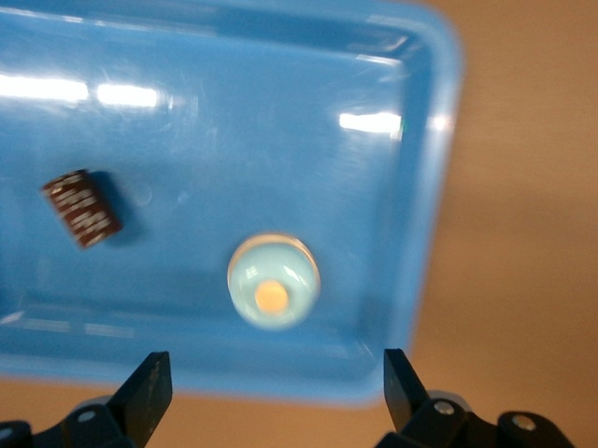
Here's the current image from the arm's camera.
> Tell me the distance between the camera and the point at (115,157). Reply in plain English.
It's 24.8 centimetres away.
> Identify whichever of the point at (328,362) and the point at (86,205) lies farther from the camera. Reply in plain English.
The point at (328,362), I'd say.
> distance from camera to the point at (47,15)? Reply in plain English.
About 22.7 centimetres from the camera.
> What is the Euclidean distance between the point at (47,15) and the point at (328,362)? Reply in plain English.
It comes to 30.3 centimetres.
